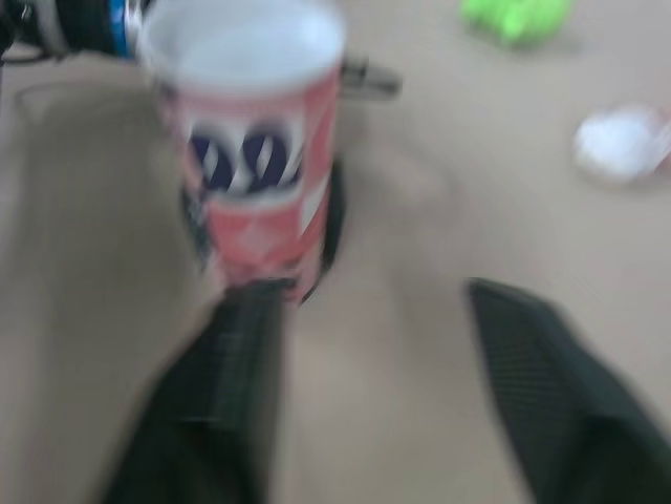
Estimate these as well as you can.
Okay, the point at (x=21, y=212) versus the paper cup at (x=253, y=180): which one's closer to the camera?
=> Should be the paper cup at (x=253, y=180).
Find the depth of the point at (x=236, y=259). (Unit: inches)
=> 7.5 in or so.
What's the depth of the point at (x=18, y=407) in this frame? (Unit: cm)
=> I'd estimate 18.3 cm.
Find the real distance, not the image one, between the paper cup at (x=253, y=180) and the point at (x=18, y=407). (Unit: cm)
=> I get 15.2 cm.
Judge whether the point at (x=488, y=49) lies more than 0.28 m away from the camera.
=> yes
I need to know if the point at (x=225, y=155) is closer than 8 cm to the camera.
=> no
